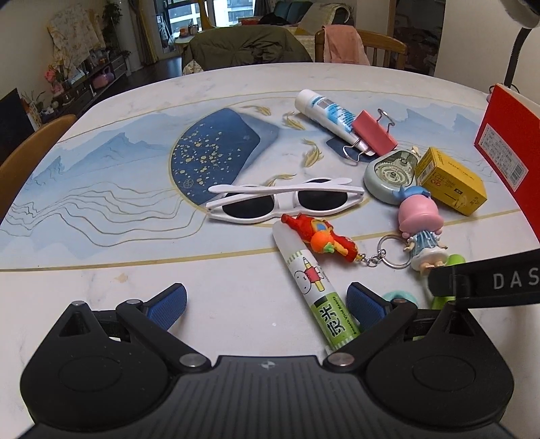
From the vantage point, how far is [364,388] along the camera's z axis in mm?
48

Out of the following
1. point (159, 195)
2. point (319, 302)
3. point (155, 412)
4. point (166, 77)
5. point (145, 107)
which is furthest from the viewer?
point (166, 77)

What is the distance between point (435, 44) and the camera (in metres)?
2.314

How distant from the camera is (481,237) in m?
0.171

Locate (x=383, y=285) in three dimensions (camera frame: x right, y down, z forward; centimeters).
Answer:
(7.9, 4.1, 15.5)

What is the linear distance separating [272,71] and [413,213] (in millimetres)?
414

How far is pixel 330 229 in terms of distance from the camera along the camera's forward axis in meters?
0.168

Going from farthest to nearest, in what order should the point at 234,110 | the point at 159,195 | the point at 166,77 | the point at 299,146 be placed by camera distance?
1. the point at 166,77
2. the point at 234,110
3. the point at 299,146
4. the point at 159,195

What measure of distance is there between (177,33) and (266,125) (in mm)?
4901

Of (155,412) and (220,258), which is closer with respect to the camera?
(155,412)

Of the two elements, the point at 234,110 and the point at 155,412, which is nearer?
the point at 155,412

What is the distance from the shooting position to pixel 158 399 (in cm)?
4.3

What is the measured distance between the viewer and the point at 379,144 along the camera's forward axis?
0.760ft

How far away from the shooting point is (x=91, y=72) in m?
2.341

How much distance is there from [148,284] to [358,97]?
0.384 m

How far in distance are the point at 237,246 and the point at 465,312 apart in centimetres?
15.0

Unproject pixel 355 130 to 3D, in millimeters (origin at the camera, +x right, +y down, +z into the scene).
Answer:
(93, -100, 244)

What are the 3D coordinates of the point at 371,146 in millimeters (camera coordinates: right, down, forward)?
(108, -81, 238)

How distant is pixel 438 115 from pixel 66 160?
0.608 meters

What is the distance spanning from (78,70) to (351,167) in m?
3.711

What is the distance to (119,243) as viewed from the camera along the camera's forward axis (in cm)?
19.0

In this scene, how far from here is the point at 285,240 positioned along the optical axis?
16.6cm

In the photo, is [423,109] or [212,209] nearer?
[212,209]
